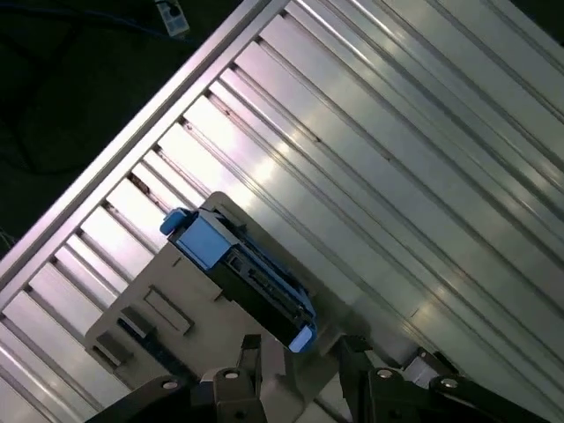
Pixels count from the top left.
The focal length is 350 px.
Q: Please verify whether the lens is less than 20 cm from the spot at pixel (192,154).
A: no
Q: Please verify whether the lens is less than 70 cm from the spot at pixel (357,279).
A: yes
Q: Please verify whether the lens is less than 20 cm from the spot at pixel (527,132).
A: no
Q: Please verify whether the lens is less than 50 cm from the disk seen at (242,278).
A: yes
